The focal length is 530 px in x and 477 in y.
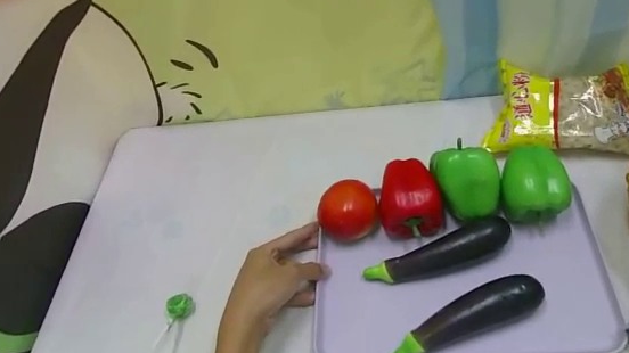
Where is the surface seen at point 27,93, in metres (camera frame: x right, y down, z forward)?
(-0.316, -0.105, 0.627)

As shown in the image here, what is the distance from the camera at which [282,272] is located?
1.841ft

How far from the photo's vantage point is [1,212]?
615 mm

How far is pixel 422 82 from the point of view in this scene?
2.265 feet

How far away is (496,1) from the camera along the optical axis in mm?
586

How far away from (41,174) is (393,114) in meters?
0.429

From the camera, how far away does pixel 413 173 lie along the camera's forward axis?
590mm

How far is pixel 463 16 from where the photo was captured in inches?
23.04

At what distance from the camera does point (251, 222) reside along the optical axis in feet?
2.230

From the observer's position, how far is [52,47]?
640 millimetres

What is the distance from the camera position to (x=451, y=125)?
0.692 metres

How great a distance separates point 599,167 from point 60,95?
64.7 centimetres

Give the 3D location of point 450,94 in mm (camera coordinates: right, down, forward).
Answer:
(187, -123, 710)

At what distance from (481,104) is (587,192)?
7.50 inches

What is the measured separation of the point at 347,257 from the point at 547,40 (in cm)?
38.1

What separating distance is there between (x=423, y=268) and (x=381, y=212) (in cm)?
7.8

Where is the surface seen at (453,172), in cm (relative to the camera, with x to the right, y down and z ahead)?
(14.8, -0.4, 56.2)

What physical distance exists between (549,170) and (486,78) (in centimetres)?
20.1
